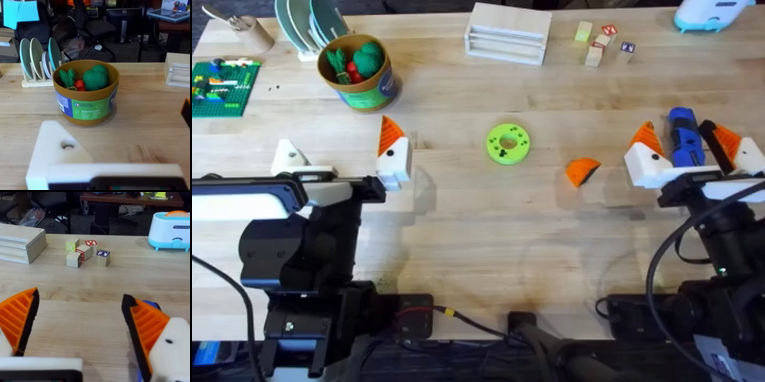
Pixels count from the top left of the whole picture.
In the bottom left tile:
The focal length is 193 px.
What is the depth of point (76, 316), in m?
0.370
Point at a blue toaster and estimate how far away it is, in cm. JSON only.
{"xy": [176, 230], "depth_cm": 50.9}
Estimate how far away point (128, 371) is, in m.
0.288
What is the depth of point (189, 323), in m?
0.356
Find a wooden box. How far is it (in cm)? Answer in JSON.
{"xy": [7, 242], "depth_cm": 52.3}
